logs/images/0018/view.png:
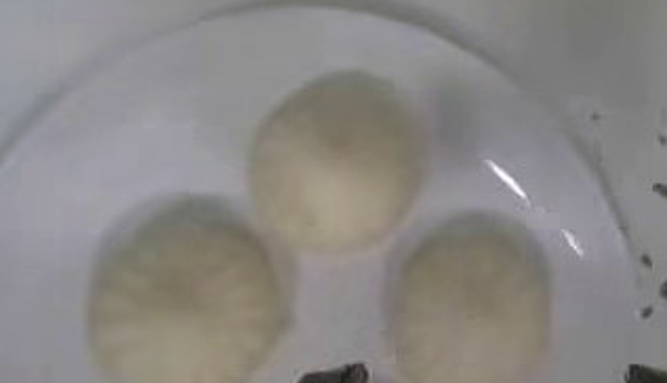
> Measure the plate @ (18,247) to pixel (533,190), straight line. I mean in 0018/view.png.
roughly 9.3 inches
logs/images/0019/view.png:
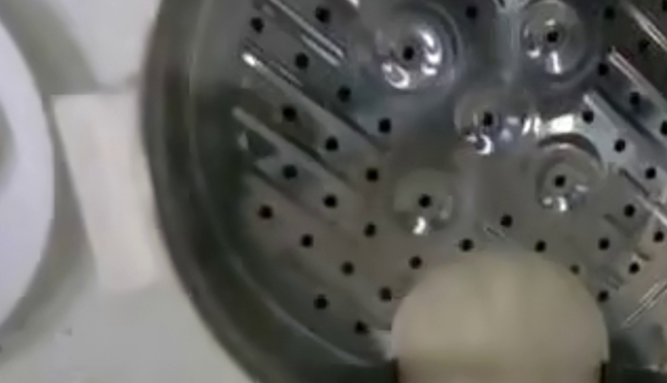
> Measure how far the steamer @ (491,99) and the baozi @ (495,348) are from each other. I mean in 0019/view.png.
Approximately 5.6 inches.
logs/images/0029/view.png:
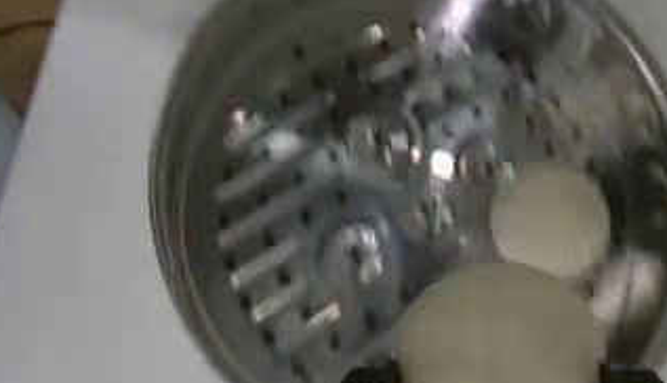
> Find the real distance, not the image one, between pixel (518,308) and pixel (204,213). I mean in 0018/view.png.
approx 6.2 inches
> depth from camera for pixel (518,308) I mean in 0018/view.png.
The depth is 13.1 inches.
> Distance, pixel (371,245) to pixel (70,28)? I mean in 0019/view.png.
Roughly 9.7 inches.
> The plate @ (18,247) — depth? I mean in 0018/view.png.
Somewhere near 12.8 inches.
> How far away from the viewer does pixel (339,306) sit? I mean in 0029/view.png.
That's 16.1 inches.
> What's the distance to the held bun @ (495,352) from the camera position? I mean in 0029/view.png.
8.6 inches or so.
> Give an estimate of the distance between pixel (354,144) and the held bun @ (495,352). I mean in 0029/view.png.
My estimate is 8.9 inches.
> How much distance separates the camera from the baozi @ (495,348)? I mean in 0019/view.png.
I'd say 8.8 inches.
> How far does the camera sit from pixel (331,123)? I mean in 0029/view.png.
It's 16.7 inches away.
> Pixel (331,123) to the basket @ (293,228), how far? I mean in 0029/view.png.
Roughly 2.6 inches.
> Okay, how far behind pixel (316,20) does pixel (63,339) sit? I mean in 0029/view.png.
5.3 inches behind.
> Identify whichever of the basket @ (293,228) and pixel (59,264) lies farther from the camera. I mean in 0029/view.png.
Pixel (59,264) is deeper.
